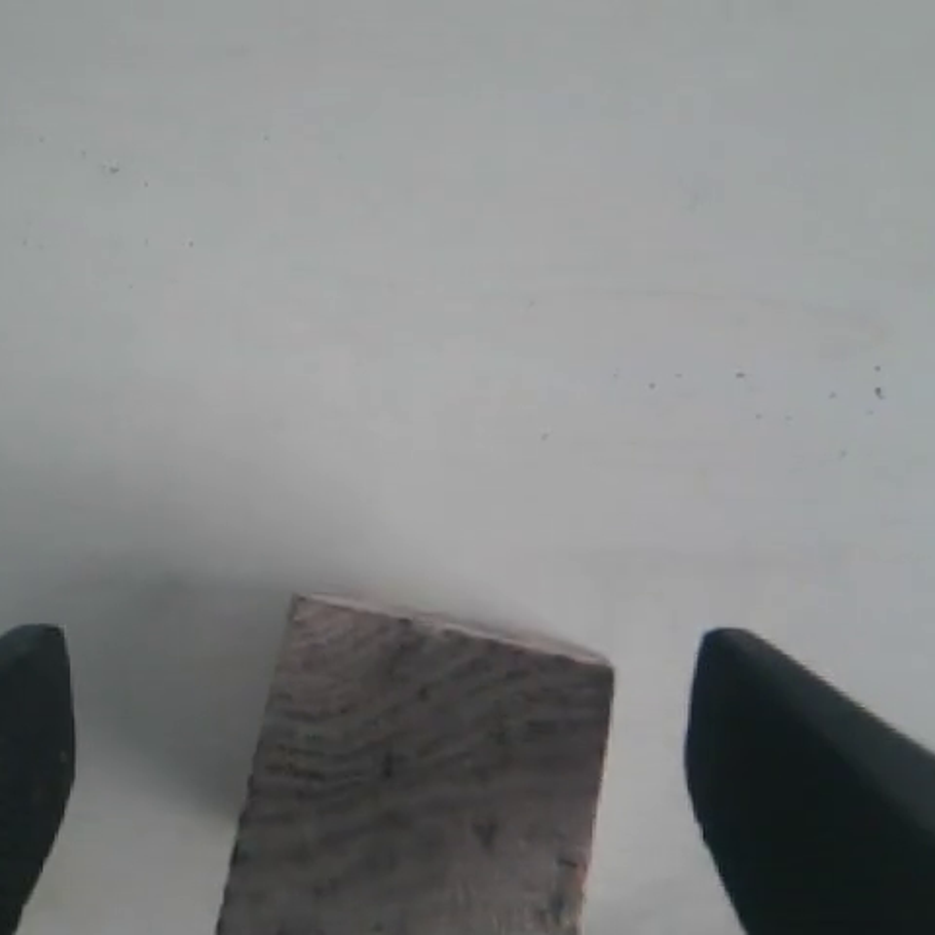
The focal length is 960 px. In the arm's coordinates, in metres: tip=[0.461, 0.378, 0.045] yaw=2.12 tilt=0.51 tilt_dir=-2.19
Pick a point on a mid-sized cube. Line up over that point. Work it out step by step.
Mid-sized cube: pixel (423, 787)
Going straight down, the gripper lands at: (397, 669)
Error right in the image ≈ 0.004 m
Error up in the image ≈ -0.016 m
Image right, in the arm's axes = (cos(yaw), sin(yaw)) = (cos(2.12), sin(2.12)) = (-0.522, 0.853)
Image up, in the arm's axes = (-sin(yaw), cos(yaw)) = (-0.853, -0.522)
Move = error right × image right + error up × image up = 0.004 × (-0.522, 0.853) + (-0.016) × (-0.853, -0.522) = (0.012, 0.012) m
New position = tip + move = (0.461, 0.378) + (0.012, 0.012) = (0.473, 0.390) m
Distance to move = √(0.012² + 0.012²) = 0.017 m
Already lined up (within 0.02 m)? 0.017 < 0.02, so yes
